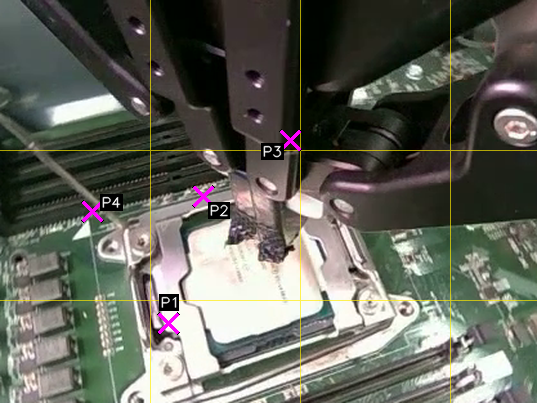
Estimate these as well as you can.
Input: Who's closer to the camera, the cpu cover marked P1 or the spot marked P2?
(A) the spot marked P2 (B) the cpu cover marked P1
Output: B
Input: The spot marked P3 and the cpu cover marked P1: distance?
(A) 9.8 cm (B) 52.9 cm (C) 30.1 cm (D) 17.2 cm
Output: A
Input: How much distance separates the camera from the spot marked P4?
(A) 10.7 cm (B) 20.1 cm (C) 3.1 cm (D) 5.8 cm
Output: B
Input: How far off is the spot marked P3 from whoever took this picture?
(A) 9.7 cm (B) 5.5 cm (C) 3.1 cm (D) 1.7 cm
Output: A
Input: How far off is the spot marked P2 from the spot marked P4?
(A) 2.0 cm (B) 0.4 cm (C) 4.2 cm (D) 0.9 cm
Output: C
